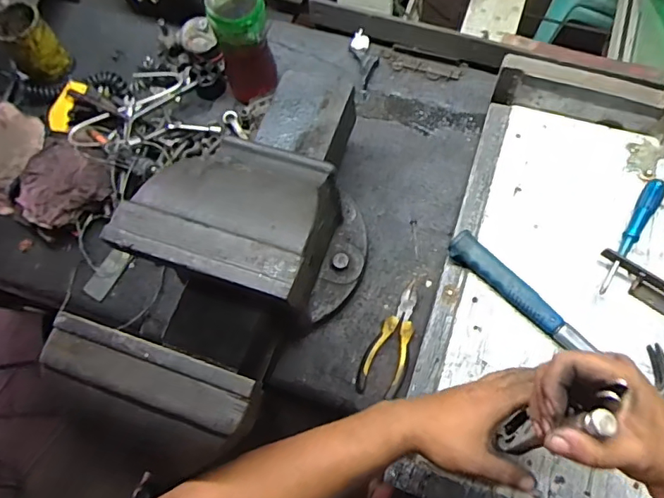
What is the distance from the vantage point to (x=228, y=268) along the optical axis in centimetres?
47.9

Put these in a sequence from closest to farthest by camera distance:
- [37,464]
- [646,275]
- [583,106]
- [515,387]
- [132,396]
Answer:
1. [132,396]
2. [515,387]
3. [646,275]
4. [583,106]
5. [37,464]

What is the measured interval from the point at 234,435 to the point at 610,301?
0.520 meters

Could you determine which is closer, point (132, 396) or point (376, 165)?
point (132, 396)

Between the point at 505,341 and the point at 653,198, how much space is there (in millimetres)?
287

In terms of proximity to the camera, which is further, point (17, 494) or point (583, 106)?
point (17, 494)

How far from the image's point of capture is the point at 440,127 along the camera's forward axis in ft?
2.725

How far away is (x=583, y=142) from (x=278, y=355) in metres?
0.549

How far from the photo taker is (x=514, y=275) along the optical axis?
26.70 inches

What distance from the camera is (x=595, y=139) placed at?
0.755m

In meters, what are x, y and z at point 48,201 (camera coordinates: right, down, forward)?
(-0.410, -0.069, 0.749)

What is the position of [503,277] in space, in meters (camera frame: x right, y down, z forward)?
(0.228, 0.038, 0.674)

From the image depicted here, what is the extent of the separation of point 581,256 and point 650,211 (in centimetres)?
11.0

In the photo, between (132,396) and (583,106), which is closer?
(132,396)

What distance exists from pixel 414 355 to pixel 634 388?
336 millimetres

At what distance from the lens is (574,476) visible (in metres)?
0.615

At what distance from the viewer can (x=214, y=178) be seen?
1.790 feet

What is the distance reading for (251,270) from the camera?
47.8cm

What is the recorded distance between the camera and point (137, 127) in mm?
811

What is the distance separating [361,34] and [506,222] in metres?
0.408

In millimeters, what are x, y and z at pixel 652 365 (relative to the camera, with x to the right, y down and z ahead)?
(410, 149, 646)

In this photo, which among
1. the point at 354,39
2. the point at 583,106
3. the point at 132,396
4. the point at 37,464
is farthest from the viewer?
the point at 37,464

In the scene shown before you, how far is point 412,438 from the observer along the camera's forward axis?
19.55 inches
